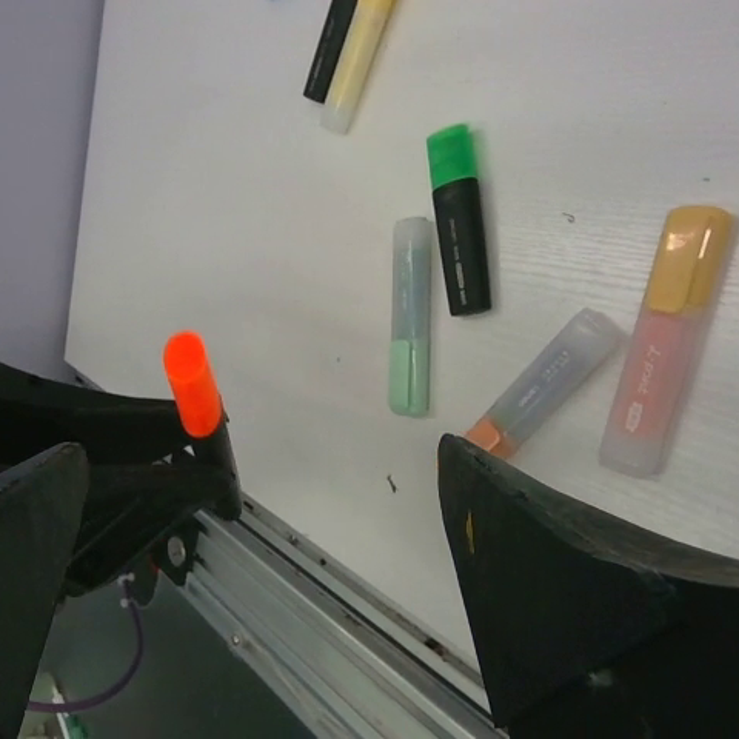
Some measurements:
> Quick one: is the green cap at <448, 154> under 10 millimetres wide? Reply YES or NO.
NO
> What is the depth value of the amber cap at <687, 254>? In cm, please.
Approximately 24.2 centimetres
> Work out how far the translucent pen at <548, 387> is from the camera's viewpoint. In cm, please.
Approximately 29.7 centimetres
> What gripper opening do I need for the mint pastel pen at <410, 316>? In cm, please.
Approximately 2.2 centimetres
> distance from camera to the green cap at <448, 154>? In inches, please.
Approximately 13.2 inches
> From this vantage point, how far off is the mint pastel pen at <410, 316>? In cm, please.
Approximately 35.6 centimetres
